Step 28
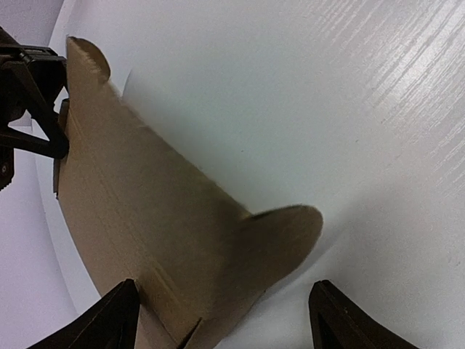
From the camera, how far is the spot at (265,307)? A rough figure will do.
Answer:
12 cm
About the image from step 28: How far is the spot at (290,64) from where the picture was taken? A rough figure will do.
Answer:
10 cm
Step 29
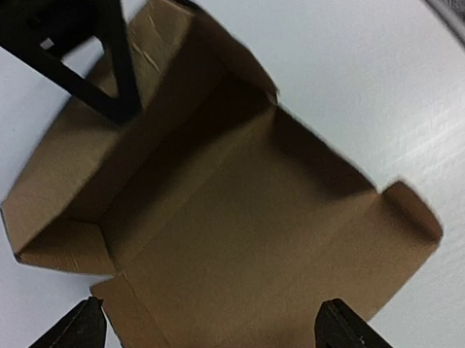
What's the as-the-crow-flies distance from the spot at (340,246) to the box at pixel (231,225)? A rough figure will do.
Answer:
7 cm
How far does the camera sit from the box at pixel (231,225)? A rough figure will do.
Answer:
22 cm
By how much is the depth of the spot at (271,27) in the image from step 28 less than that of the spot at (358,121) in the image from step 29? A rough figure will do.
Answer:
10 cm
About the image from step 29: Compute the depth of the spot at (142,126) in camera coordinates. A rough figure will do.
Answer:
22 cm
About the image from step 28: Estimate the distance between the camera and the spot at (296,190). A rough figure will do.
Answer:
10 cm
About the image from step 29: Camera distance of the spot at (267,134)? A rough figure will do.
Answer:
22 cm
